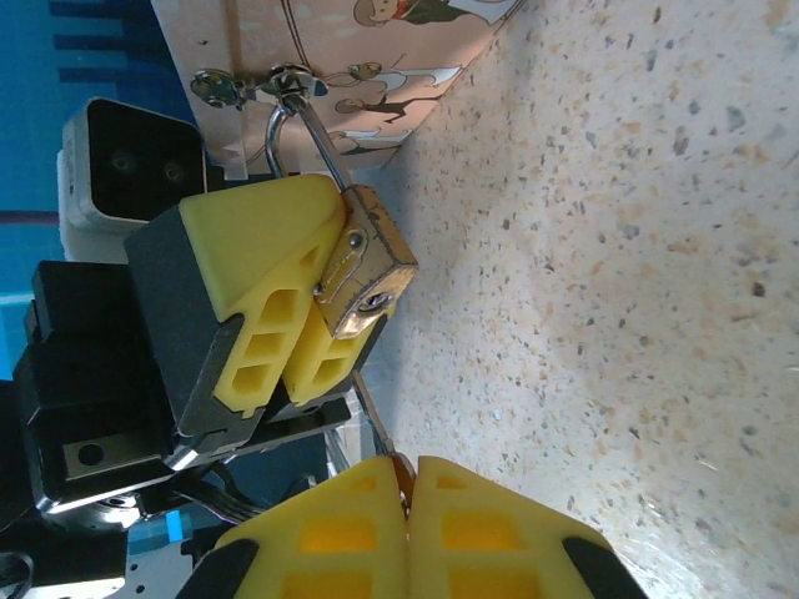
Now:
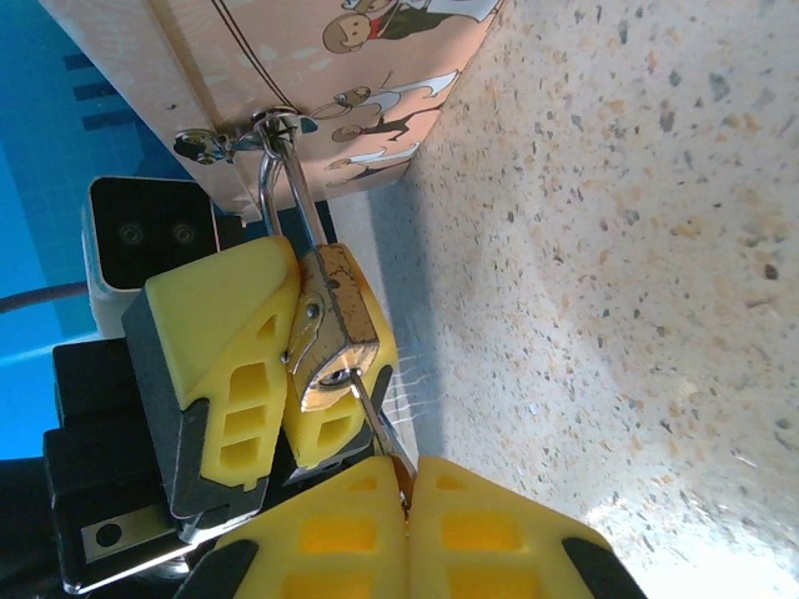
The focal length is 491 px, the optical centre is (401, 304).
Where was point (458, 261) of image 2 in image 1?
[441, 265]
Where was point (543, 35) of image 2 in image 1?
[570, 55]
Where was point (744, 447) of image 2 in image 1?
[709, 452]
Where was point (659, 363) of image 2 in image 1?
[637, 371]
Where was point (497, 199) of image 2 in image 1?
[494, 206]
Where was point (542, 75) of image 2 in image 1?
[563, 92]
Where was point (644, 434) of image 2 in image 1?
[611, 440]
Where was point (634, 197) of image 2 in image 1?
[637, 213]
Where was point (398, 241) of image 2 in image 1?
hidden
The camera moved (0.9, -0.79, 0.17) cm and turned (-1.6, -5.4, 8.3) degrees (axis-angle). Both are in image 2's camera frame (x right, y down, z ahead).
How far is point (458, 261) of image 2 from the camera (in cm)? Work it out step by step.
Match in image 1: (441, 265)
Lens distortion: small
With the camera's turn undone = (441, 265) rotated by (1.6, 5.4, -8.3) degrees = (481, 242)
Disparity in x = 481 - 458 = 23 px
Pixels from centre = 481 - 401 = 80 px
Depth = (focal length * move right - pixels from centre * move ahead) / disparity = (491 * 0.9 - 80 * 0.17) / 23 = (441.9 - 13.6) / 23 = 428.3 / 23 = 18.6 cm
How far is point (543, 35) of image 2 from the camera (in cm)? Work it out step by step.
Match in image 1: (570, 55)
Lens distortion: small
With the camera's turn undone = (570, 55) rotated by (1.6, 5.4, -8.3) degrees = (585, 2)
Disparity in x = 585 - 543 = 42 px
Pixels from centre = 585 - 401 = 184 px
Depth = (focal length * move right - pixels from centre * move ahead) / disparity = (491 * 0.9 - 184 * 0.17) / 42 = (441.9 - 31.28) / 42 = 410.62 / 42 = 9.8 cm
